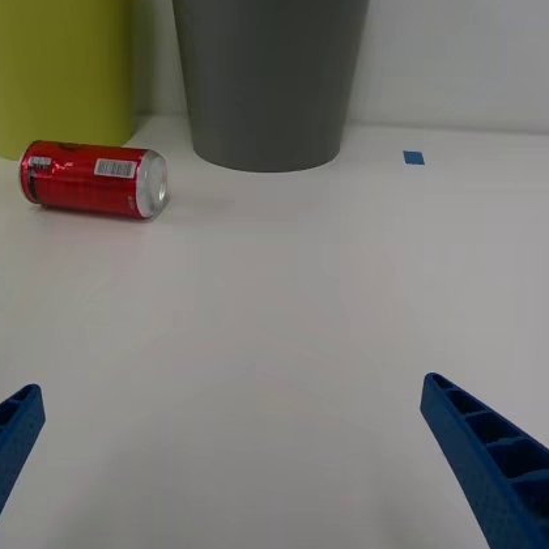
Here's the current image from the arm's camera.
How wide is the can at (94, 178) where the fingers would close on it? ~0.053 metres.
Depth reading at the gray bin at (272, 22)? ~0.413 metres.
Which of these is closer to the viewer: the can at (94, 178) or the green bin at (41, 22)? The can.
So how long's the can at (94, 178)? ~0.113 metres.
